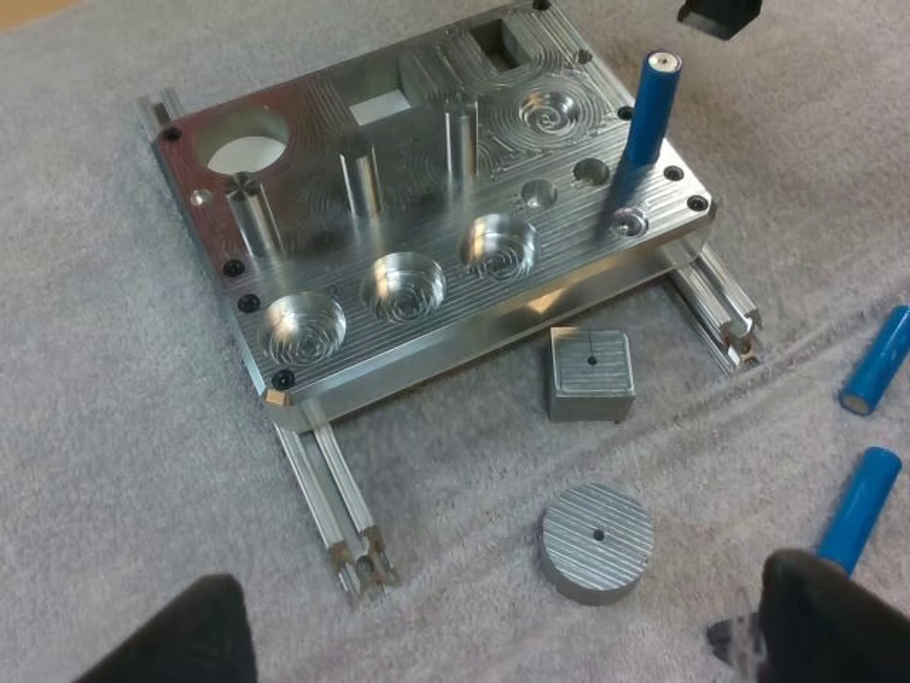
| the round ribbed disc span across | 0.05 m |
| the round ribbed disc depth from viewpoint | 0.39 m |
